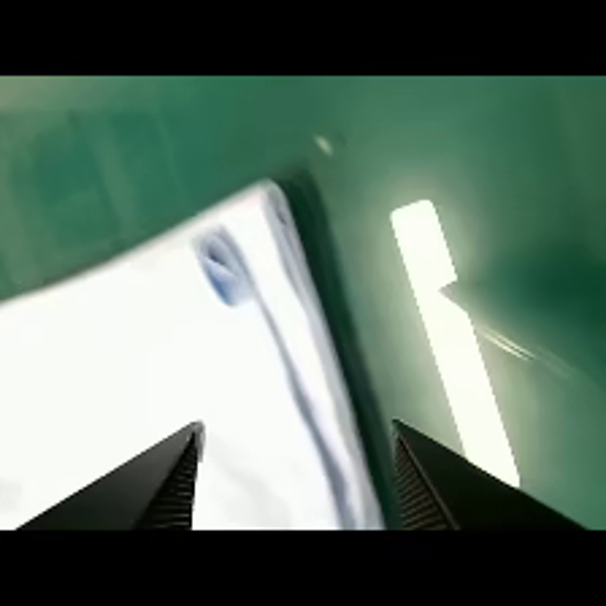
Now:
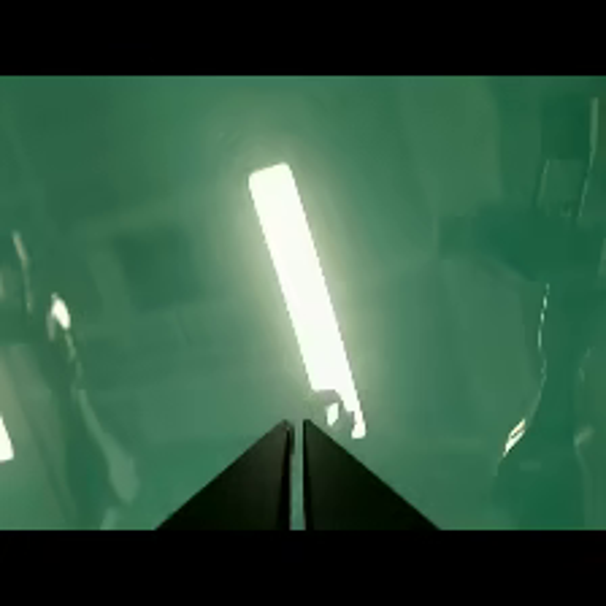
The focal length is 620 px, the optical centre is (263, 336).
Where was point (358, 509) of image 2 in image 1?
on the gripper
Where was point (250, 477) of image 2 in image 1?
on the gripper
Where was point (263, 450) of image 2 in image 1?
on the gripper
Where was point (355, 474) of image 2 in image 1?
on the gripper
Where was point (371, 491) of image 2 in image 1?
on the gripper
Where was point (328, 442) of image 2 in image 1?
on the gripper
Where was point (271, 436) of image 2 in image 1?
on the gripper
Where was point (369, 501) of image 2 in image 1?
on the gripper
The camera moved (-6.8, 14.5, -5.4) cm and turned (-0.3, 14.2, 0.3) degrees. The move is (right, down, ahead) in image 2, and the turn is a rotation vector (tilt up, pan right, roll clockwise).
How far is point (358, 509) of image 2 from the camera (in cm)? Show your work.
In image 1: it moves with the camera, so can't triangulate
Depth by eye ≈ 11.3 cm
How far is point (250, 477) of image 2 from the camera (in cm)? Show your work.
In image 1: it moves with the camera, so can't triangulate
Depth by eye ≈ 12.8 cm
